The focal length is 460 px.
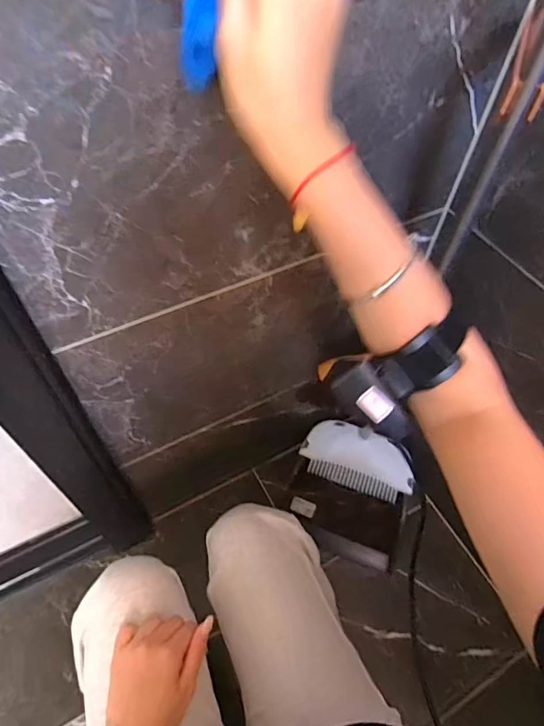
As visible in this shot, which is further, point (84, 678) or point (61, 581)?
point (61, 581)

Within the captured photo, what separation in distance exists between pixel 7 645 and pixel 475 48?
1.11m

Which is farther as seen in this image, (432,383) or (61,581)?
(61,581)

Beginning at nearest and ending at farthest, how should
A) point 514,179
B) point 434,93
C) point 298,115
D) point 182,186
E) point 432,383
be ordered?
point 298,115 < point 432,383 < point 182,186 < point 434,93 < point 514,179

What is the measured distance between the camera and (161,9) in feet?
0.98

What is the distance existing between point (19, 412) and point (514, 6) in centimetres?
75.3

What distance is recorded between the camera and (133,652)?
449 millimetres

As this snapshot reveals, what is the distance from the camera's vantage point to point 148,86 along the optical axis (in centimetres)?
32.9

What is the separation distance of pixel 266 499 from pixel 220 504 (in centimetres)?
9.8

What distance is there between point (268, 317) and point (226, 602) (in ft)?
1.16

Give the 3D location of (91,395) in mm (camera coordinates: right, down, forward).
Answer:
(-216, 39, 548)

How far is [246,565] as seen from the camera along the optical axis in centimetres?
53.8

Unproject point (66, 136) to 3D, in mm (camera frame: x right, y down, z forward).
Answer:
(-146, -161, 326)

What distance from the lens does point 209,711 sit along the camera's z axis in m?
0.47

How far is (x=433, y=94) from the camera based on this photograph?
0.47 metres

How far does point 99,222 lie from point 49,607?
2.545ft

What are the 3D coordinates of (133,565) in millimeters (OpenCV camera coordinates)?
(-167, 243, 552)

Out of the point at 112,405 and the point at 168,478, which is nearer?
the point at 112,405

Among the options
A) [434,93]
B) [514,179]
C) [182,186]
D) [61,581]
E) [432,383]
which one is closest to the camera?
[432,383]

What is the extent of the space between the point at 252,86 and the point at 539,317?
0.48m

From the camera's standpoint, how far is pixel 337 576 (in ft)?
3.10

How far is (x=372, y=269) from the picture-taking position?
29.9 cm

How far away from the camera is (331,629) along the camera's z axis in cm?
53.0
